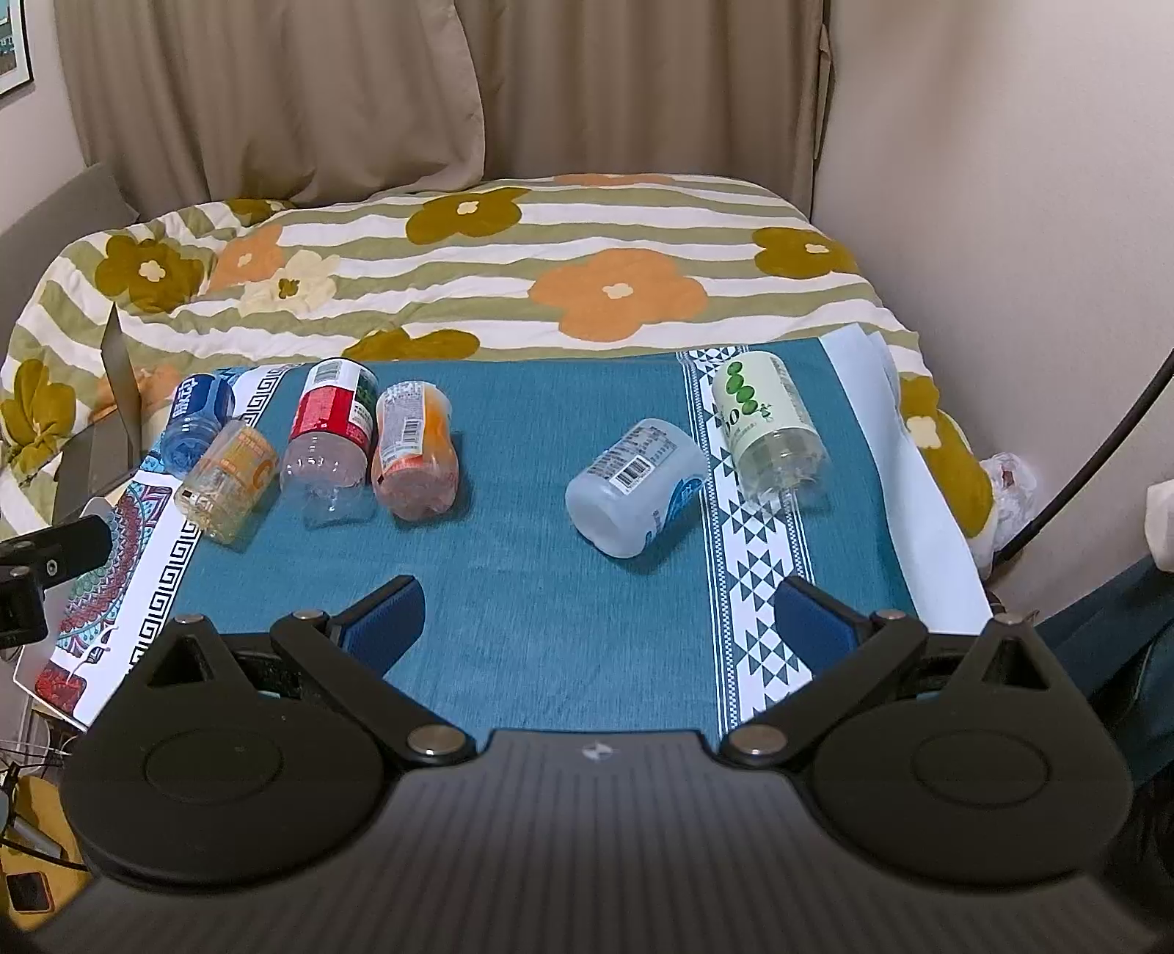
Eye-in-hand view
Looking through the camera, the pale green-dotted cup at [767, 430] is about 13.1 in away.
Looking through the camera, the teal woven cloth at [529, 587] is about 12.9 in away.
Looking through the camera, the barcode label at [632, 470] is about 12.3 in away.
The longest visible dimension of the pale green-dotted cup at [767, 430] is 4.5 in.
